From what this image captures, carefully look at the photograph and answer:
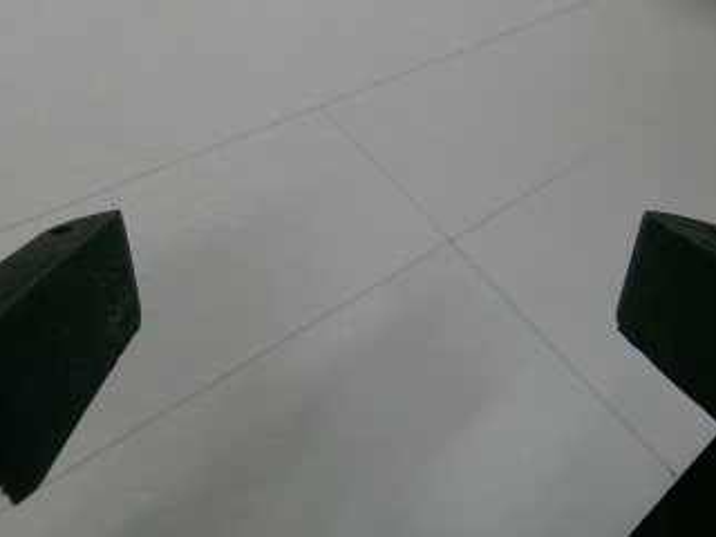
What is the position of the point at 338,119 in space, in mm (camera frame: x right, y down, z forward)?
(-9, -70, 226)

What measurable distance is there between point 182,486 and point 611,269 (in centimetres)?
17.7

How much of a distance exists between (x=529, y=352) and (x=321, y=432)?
7.9 cm

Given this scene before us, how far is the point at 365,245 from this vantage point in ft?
0.62

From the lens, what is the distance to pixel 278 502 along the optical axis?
0.14 metres

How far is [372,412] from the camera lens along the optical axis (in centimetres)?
15.5

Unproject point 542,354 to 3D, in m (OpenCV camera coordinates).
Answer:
(0.066, 0.031, 0.174)

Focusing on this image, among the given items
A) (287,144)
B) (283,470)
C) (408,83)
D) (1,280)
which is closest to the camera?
(1,280)

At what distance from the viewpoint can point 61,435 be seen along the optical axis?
68mm

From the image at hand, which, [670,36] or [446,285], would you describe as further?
[670,36]

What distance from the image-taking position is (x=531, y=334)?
0.585 feet

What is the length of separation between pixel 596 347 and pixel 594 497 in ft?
0.17

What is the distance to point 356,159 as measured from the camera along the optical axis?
21.4 centimetres

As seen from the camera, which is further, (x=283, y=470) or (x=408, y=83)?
(x=408, y=83)

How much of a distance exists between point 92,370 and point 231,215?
0.12 meters

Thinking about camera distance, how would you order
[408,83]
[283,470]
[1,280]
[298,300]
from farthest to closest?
[408,83] → [298,300] → [283,470] → [1,280]

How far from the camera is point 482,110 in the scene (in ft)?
0.79

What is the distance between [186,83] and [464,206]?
0.464ft

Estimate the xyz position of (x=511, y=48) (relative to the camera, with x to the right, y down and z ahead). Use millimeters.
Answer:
(86, -125, 275)

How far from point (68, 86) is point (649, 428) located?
27.3 centimetres

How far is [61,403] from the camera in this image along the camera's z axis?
2.65 inches

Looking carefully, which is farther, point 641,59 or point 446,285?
point 641,59

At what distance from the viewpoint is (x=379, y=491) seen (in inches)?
5.62
